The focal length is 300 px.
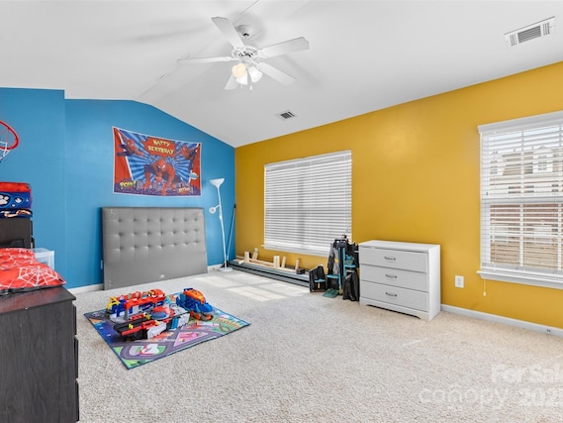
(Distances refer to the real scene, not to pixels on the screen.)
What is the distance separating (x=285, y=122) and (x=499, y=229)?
292 cm

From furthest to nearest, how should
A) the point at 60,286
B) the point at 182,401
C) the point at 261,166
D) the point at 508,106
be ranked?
the point at 261,166 → the point at 508,106 → the point at 182,401 → the point at 60,286

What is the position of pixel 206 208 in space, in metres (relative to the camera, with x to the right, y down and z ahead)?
(-1.33, -0.05, 5.18)

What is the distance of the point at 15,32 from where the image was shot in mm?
2120

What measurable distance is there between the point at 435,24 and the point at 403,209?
1.86 metres

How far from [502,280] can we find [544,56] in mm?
1977

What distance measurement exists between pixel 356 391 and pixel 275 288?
7.69 ft

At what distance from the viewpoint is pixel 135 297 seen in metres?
2.96

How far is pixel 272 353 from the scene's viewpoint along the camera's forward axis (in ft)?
7.51

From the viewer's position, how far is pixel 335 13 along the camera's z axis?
2364 mm

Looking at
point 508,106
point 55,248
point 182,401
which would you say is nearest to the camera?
point 182,401

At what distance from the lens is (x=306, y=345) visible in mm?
2424

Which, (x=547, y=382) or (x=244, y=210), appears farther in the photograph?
(x=244, y=210)

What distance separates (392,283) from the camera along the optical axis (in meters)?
3.17

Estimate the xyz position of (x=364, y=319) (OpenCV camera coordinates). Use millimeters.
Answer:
(833, 1082, 2977)

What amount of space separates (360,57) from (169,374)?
311 cm

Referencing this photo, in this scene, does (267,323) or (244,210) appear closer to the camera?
(267,323)

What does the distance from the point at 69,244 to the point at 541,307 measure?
5.23 meters

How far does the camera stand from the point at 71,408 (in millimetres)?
1216

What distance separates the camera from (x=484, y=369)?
2.07 metres

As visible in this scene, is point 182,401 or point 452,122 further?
point 452,122

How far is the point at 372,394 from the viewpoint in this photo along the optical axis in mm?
1786

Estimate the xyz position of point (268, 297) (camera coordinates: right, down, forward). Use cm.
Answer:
(-16, 108, 369)
